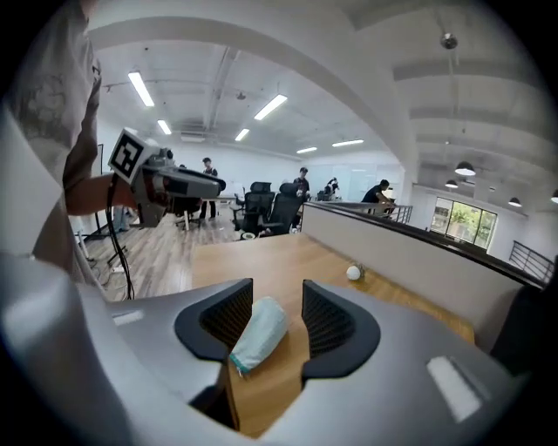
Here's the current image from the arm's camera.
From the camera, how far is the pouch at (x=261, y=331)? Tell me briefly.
26 cm.
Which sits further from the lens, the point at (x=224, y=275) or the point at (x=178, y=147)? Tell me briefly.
Farther: the point at (x=178, y=147)
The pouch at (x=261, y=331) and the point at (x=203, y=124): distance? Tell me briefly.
Roughly 618 cm.
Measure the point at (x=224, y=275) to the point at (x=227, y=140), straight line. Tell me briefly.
Approximately 625 cm.
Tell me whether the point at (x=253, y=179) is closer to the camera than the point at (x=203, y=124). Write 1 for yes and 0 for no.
0
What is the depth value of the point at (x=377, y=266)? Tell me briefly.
58 cm.
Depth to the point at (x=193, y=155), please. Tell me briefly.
Roughly 476 cm.
